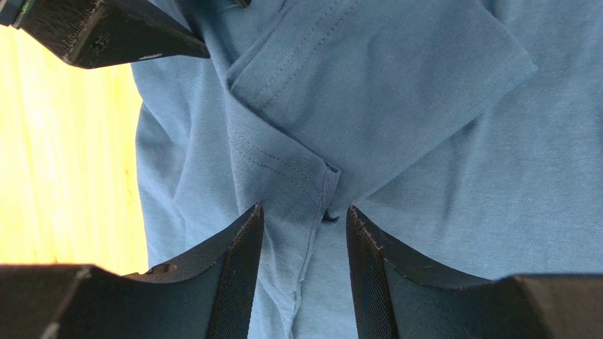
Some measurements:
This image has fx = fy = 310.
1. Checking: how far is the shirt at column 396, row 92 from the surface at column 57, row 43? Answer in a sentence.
Taking depth into account, the shirt at column 396, row 92 and the surface at column 57, row 43 are 12 cm apart.
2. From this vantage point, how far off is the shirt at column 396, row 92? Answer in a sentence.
The camera is separated from the shirt at column 396, row 92 by 13 cm.
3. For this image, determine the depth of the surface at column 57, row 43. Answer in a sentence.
In camera coordinates, the surface at column 57, row 43 has a depth of 9 cm.
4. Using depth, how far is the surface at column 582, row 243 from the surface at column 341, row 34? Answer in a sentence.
A straight line from the surface at column 582, row 243 to the surface at column 341, row 34 would be 13 cm long.
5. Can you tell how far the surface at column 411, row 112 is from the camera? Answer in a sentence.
Judging by eye, the surface at column 411, row 112 is 13 cm from the camera.
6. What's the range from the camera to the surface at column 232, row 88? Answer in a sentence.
Relative to the camera, the surface at column 232, row 88 sits at a depth of 15 cm.
